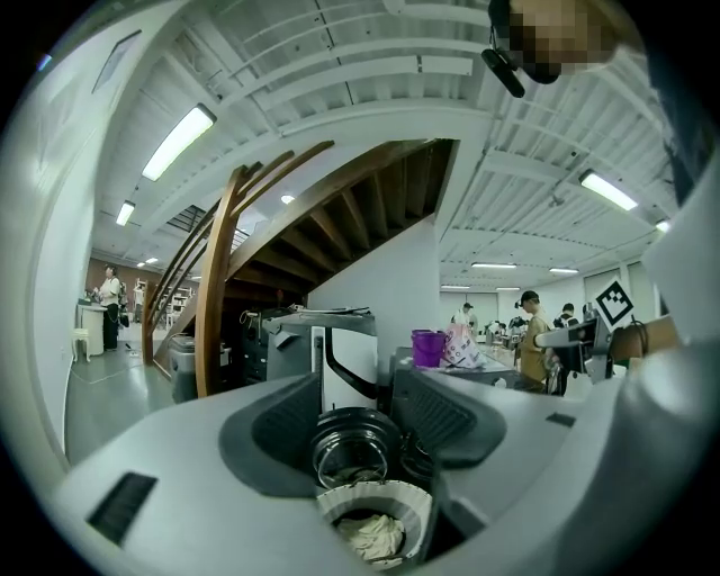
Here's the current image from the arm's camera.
From the viewpoint of this photo, the point at (235, 204) is 3.8ft away.
By my estimate, the point at (422, 289) is 6.9ft from the camera.
Of the point at (375, 281) and the point at (250, 168), the one with the larger depth is the point at (375, 281).
In camera coordinates, the point at (466, 217) has a depth of 7.3ft.
The distance between the lens and the point at (415, 314) is 6.8ft.
The Euclidean distance from the point at (466, 217) to the point at (422, 289) measures 4.6ft.
The photo places the point at (479, 191) at a depth of 5.3ft.
